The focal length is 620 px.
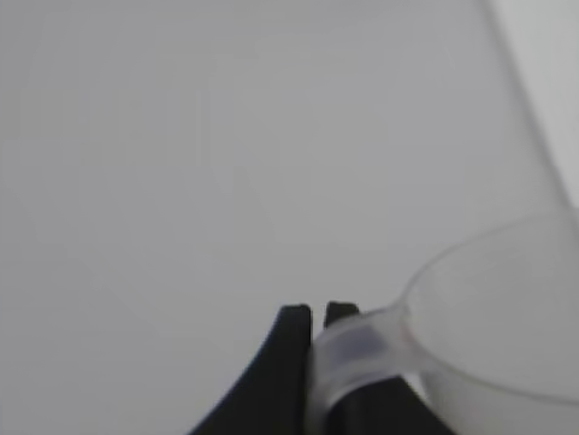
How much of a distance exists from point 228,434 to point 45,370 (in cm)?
44.0

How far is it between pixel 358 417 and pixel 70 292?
442mm

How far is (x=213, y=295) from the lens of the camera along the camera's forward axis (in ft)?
1.655

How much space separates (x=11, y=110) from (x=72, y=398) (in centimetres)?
22.8

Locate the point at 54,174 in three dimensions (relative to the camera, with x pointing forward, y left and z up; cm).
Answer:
(50.0, 18.4, 3.4)

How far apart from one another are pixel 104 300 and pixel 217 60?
0.221 metres

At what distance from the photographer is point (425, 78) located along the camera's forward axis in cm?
57.8

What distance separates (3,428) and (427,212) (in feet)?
1.225

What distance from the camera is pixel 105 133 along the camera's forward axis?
0.513 m

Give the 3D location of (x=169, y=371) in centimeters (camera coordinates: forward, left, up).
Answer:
(48.7, 9.2, -11.9)

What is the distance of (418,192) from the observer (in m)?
0.554

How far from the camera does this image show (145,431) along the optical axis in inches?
18.74

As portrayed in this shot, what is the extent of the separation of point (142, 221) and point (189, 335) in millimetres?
98

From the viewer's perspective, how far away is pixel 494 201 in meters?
0.562

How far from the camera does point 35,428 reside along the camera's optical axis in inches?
18.29

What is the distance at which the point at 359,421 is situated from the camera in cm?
8.1

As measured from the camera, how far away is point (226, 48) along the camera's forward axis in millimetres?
545

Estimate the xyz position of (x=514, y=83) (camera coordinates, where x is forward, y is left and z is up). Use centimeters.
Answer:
(59.3, -21.8, 12.9)
